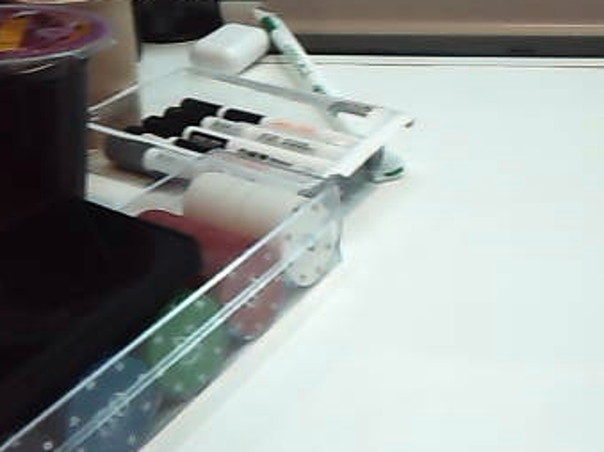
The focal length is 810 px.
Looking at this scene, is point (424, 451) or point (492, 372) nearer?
point (424, 451)

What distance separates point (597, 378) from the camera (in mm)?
298

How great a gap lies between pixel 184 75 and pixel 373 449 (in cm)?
34.8

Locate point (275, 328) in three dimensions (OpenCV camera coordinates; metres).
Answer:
(-0.011, 0.042, 0.335)

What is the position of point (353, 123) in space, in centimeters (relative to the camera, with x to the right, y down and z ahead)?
(2.8, -5.6, 44.1)

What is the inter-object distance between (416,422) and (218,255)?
0.318ft

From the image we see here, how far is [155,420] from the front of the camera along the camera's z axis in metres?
0.285

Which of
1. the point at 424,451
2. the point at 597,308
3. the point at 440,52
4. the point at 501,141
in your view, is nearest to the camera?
the point at 424,451

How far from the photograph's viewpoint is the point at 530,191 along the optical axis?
0.421 m

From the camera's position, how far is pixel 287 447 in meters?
0.279

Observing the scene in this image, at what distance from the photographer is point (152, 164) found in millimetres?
430

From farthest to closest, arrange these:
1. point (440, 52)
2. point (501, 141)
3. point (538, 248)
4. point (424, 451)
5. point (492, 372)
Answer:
point (440, 52)
point (501, 141)
point (538, 248)
point (492, 372)
point (424, 451)

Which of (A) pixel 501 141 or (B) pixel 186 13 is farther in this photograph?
(B) pixel 186 13

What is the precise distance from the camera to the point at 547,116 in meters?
0.497

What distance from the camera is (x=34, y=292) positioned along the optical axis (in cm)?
27.4

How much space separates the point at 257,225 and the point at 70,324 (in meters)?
0.098

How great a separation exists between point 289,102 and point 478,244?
6.79 inches

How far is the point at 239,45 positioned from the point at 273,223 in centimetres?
27.0

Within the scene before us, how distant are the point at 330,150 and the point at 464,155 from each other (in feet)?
0.275

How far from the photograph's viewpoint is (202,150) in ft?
1.453

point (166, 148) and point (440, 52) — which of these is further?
point (440, 52)

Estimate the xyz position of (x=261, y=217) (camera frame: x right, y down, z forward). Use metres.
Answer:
(-0.017, -0.003, 0.336)

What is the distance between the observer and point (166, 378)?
285mm
